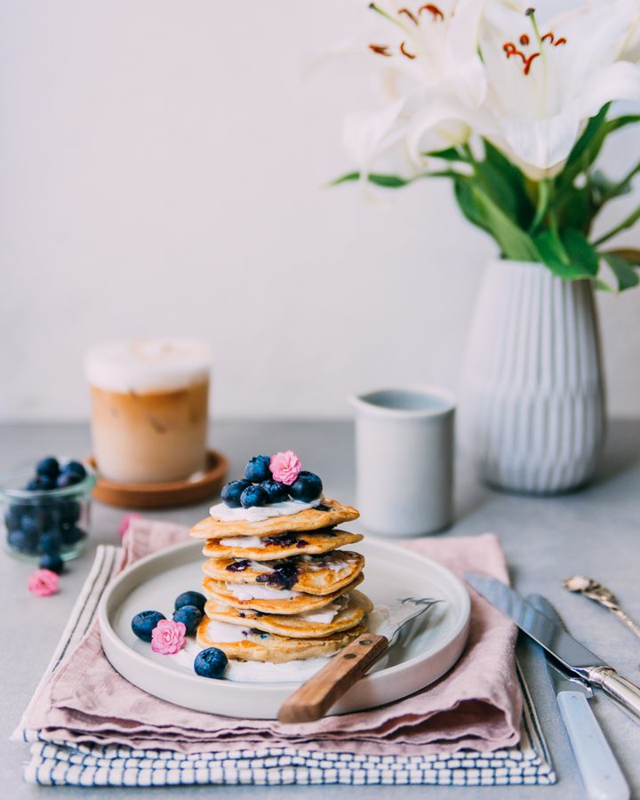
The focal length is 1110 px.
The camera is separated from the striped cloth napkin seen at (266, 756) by 56.3 centimetres.
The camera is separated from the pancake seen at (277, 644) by 59.5 centimetres.
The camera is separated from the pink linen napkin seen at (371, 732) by 57.0 centimetres.
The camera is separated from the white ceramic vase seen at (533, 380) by 88.6 centimetres.
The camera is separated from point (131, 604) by 68.7 centimetres.
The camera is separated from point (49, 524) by 79.5 centimetres.
